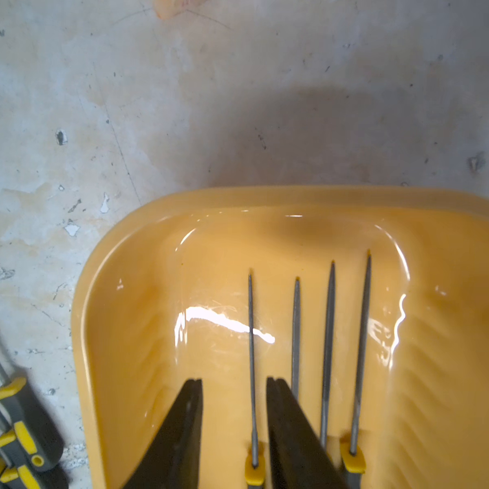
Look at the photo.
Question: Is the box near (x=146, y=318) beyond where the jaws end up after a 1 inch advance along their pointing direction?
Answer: Yes

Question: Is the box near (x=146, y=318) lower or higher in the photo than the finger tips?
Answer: Higher

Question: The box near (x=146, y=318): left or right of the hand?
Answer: Left

